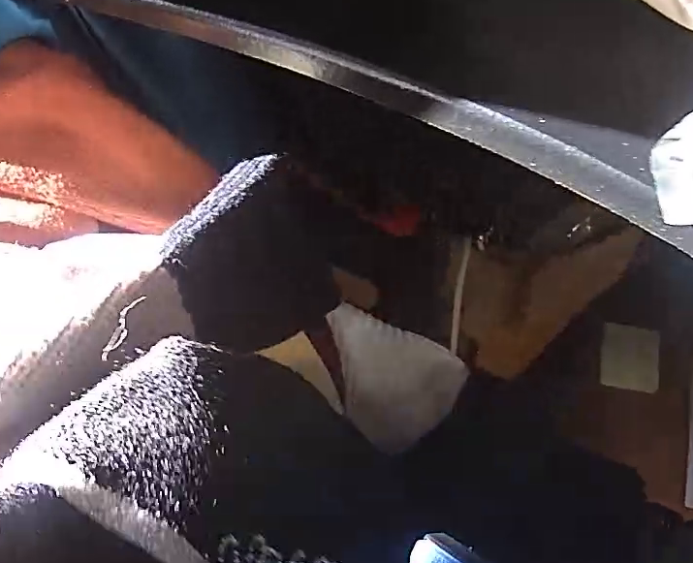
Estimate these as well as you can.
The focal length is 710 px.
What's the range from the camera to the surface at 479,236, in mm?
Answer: 597
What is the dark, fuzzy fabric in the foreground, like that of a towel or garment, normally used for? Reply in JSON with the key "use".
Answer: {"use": "drying things or being worn"}
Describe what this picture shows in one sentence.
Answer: A dim, cluttered close-up shows fuzzy dark fabric partly lit by strong sunlight, with other items in the shadows behind it.
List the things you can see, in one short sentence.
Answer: There is dark fuzzy fabric, orange material, a pale rounded item, a small pale square and a long dark shiny edge.
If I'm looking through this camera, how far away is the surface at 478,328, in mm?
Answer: 693
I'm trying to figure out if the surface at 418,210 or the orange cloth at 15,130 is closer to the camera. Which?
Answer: orange cloth at 15,130
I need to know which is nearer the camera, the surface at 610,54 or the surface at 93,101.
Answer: surface at 610,54
